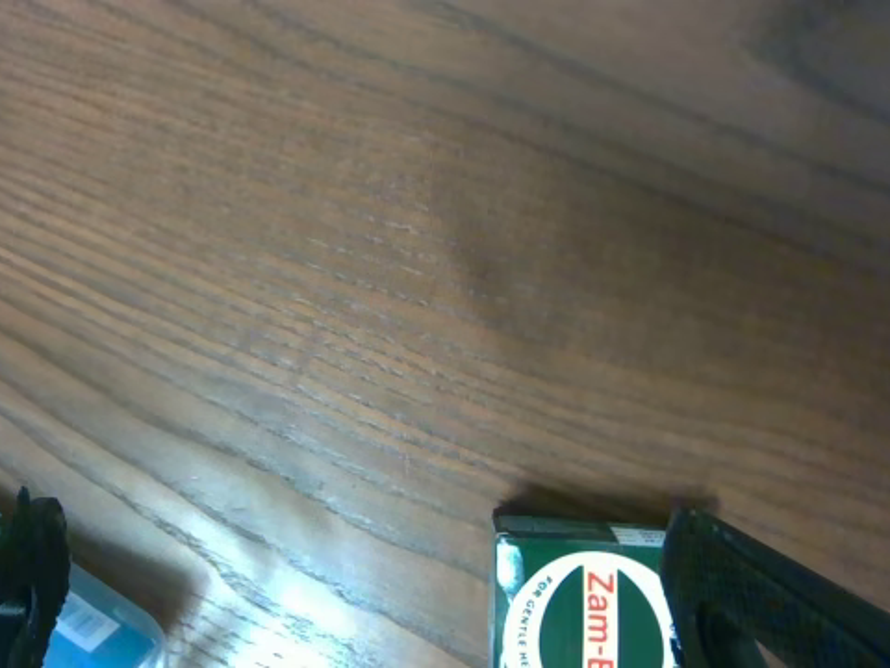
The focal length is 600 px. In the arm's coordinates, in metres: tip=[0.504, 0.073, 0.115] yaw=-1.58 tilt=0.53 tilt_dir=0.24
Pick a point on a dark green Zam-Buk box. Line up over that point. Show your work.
Dark green Zam-Buk box: pixel (581, 611)
Where the gripper would land: (414, 455)
Gap right in the image ≈ 0.051 m
Gap up in the image ≈ -0.043 m
Image right, in the arm's axes = (cos(yaw), sin(yaw)) = (cos(-1.58), sin(-1.58)) = (-0.009, -1.000)
Image up, in the arm's axes = (-sin(yaw), cos(yaw)) = (1.000, -0.009)
Move = gap right * image right + gap up * image up = 0.051 * (-0.009, -1.000) + (-0.043) * (1.000, -0.009) = (-0.043, -0.051) m
Goal = tip + move = (0.504, 0.073) + (-0.043, -0.051) = (0.461, 0.022) m
Distance to move = sqrt((-0.043)^2 + (-0.051)^2) = 0.067 m
Lined up already (within 0.02 m)? 0.067 >= 0.02, so no
